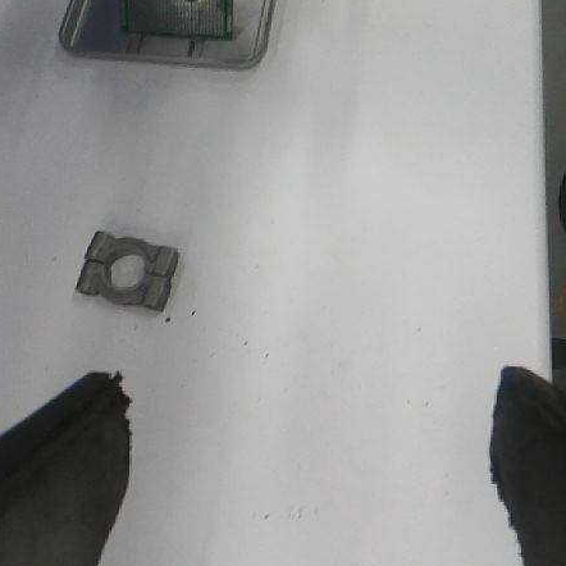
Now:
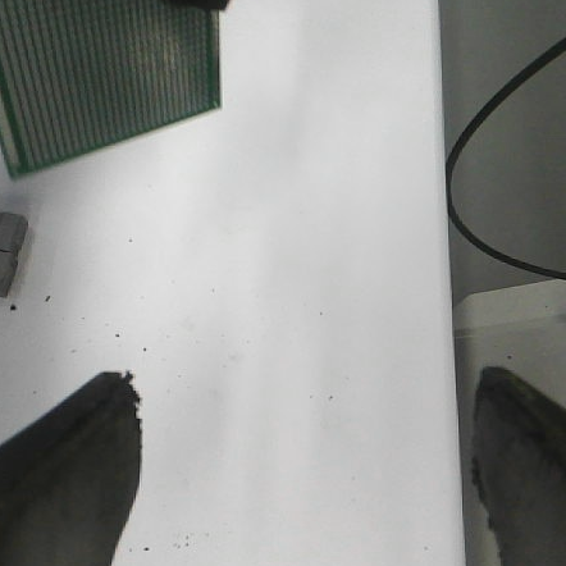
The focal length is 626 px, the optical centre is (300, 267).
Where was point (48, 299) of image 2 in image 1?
[193, 313]
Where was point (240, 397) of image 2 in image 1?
[345, 398]
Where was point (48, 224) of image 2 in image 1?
[194, 254]
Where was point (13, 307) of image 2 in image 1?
[168, 319]
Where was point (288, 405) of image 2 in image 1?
[387, 407]
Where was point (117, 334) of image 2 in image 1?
[245, 342]
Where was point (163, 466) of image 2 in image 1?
[280, 452]
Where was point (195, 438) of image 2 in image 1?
[306, 431]
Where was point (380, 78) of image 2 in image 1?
[479, 115]
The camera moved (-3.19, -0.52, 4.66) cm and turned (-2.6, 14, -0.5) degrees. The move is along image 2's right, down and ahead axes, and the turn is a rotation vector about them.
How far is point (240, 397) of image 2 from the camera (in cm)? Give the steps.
Same point in image 1: (345, 398)
Lens distortion: small
Corrected for the turn = (345, 398) rotated by (2.6, -14, 0.5) degrees = (190, 370)
Disparity in x = 190 - 240 = -50 px
Pixels from centre = 190 - 300 = -110 px
Depth = (focal length * move right - pixels from centre * move ahead) / disparity = (626 * (-3.19) - (-110) * 4.66) / (-50) = (-1996.94 - (-512.6)) / (-50) = -1484.34 / (-50) = 29.7 cm
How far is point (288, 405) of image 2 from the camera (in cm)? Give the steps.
Same point in image 1: (387, 407)
Lens distortion: small
Corrected for the turn = (387, 407) rotated by (2.6, -14, 0.5) degrees = (232, 377)
Disparity in x = 232 - 288 = -56 px
Pixels from centre = 232 - 300 = -68 px
Depth = (focal length * move right - pixels from centre * move ahead) / disparity = (626 * (-3.19) - (-68) * 4.66) / (-56) = (-1996.94 - (-316.88)) / (-56) = -1680.06 / (-56) = 30.0 cm
